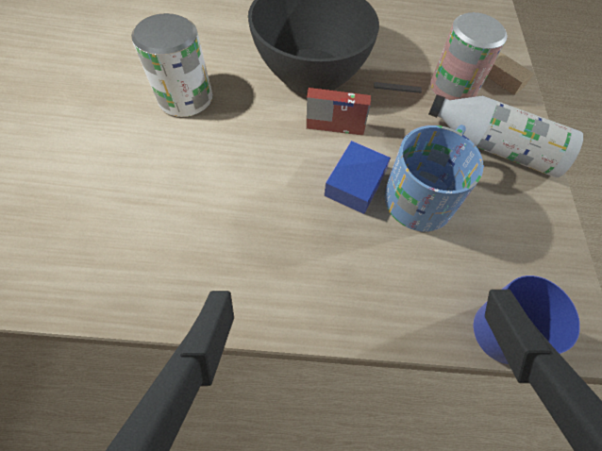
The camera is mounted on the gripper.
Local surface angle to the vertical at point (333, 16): 21 deg
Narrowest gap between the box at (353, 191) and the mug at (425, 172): 0.9 centimeters
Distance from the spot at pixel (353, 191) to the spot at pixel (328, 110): 12.1 centimeters
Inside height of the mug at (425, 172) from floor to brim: 8.3 centimeters
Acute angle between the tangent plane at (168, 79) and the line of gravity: 0 deg
